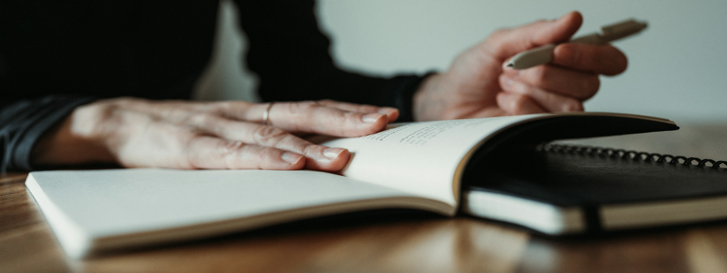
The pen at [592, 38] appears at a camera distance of thirty centimetres.
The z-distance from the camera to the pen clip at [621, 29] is thirty centimetres.
